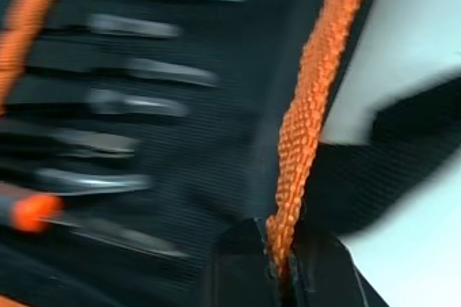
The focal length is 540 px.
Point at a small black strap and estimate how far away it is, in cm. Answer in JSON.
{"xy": [397, 147], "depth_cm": 11.1}
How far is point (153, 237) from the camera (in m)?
0.119
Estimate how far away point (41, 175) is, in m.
0.135
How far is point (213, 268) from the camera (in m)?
0.072
